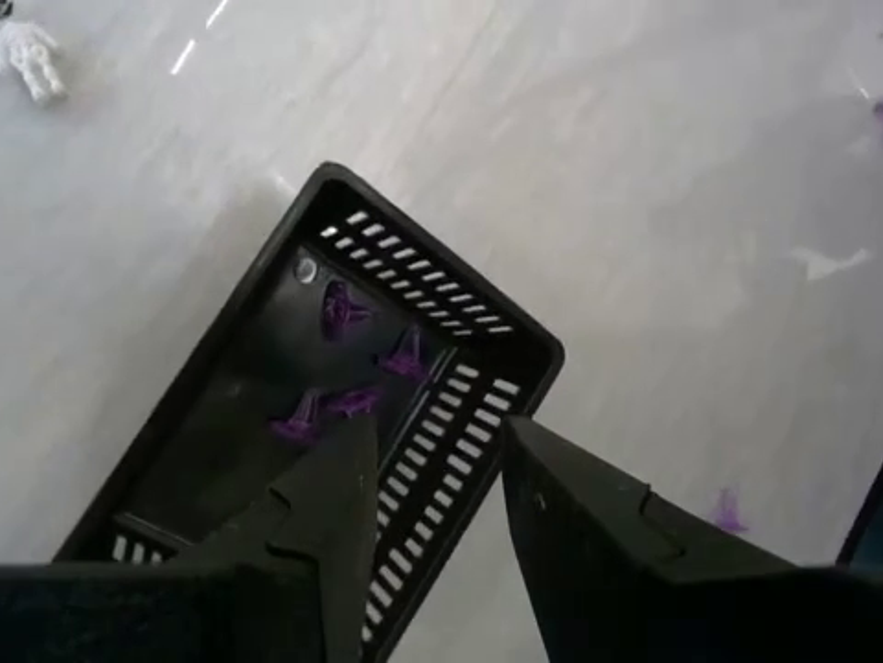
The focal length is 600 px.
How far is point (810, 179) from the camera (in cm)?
33.2
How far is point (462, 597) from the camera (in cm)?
27.9
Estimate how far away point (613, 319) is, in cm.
29.3
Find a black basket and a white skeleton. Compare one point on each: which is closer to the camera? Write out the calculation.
Black basket: at (188, 477), depth ≈ 22.3 cm
White skeleton: at (24, 45), depth ≈ 18.4 cm
Comparison: 18.4 < 22.3
Answer: white skeleton
